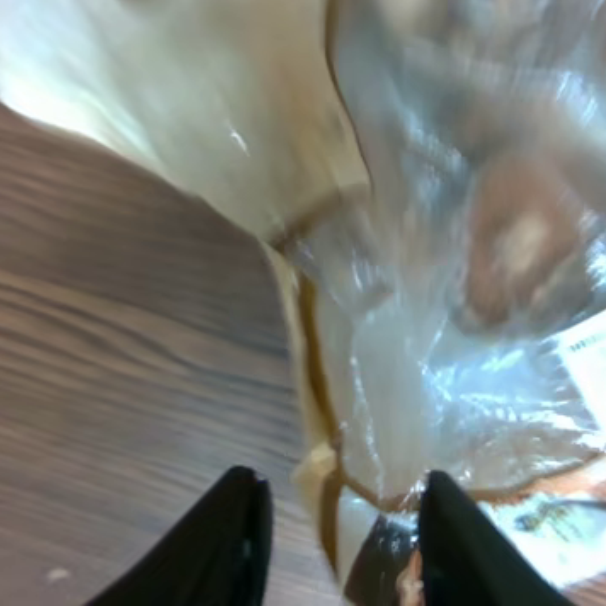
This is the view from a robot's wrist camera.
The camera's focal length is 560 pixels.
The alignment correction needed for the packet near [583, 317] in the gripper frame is fifty-two millimetres right and eighteen millimetres up.
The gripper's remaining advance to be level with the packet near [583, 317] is thirty-two millimetres.
